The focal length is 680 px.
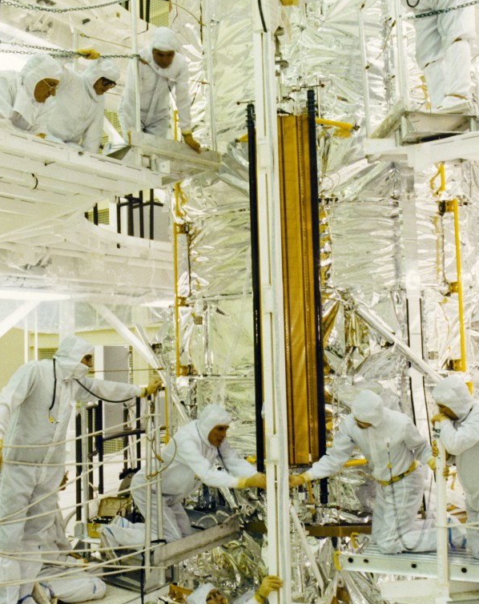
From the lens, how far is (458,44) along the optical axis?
4.12 meters

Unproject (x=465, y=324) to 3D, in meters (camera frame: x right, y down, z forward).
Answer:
(1.70, 0.17, 5.16)

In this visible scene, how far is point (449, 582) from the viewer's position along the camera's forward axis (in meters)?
3.60

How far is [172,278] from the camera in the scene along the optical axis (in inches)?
319

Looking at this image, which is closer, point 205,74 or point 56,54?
point 56,54

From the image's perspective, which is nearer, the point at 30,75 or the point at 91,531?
the point at 30,75

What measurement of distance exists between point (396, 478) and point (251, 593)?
1.50 meters

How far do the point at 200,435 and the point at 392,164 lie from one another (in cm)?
241

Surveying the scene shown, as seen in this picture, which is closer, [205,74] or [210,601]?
[210,601]

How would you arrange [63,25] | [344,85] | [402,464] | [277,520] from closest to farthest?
[277,520], [402,464], [344,85], [63,25]

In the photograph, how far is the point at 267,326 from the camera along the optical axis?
3.48 m

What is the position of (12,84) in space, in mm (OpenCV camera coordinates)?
(-1332, -1276, 3962)

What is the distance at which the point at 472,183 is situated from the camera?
5.36 meters

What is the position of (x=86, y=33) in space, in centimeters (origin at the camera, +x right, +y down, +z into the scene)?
(-168, -293, 739)

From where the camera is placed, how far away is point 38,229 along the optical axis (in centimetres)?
550

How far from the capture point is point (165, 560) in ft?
14.5

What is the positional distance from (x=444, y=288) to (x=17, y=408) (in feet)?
10.2

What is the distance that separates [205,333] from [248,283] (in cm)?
55

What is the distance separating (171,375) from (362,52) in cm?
291

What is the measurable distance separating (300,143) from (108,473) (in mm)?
5403

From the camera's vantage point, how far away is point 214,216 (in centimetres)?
553

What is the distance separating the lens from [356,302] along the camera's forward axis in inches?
197

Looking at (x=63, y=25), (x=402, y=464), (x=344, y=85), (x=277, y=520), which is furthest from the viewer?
(x=63, y=25)
